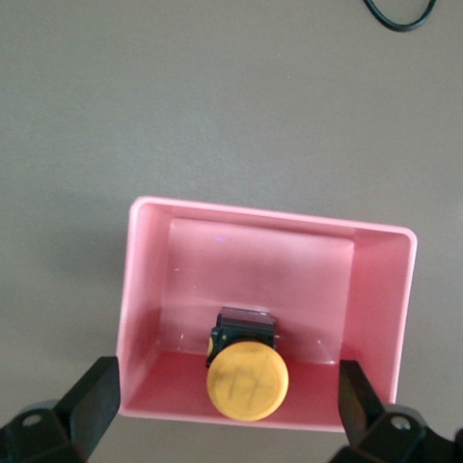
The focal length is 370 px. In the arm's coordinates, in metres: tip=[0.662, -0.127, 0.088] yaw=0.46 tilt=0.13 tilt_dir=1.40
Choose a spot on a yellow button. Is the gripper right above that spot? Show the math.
Yellow button: at (247, 375)
Spot straight below the gripper: (232, 360)
Gap right in the image ≈ 0.007 m
Gap up in the image ≈ -0.007 m
Image right, in the arm's axes = (cos(yaw), sin(yaw)) = (cos(0.46), sin(0.46)) = (0.896, 0.444)
Image up, in the arm's axes = (-sin(yaw), cos(yaw)) = (-0.444, 0.896)
Move = gap right × image right + gap up × image up = 0.007 × (0.896, 0.444) + (-0.007) × (-0.444, 0.896) = (0.009, -0.003) m
Goal = tip + move = (0.662, -0.127) + (0.009, -0.003) = (0.671, -0.130) m
Distance to move = √(0.009² + (-0.003)²) = 0.009 m
Lined up (within 0.02 m)? 0.009 < 0.02, so yes
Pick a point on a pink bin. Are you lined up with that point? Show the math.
Pink bin: at (330, 277)
Spot straight below the gripper: (232, 360)
Gap right in the image ≈ 0.068 m
Gap up in the image ≈ 0.028 m
Image right, in the arm's axes = (cos(yaw), sin(yaw)) = (cos(0.46), sin(0.46)) = (0.896, 0.444)
Image up, in the arm's axes = (-sin(yaw), cos(yaw)) = (-0.444, 0.896)
Move = gap right × image right + gap up × image up = 0.068 × (0.896, 0.444) + 0.028 × (-0.444, 0.896) = (0.048, 0.055) m
Goal = tip + move = (0.662, -0.127) + (0.048, 0.055) = (0.710, -0.072) m
Distance to move = √(0.048² + 0.055²) = 0.073 m
Lined up (within 0.02 m)? 0.073 ≥ 0.02, so no
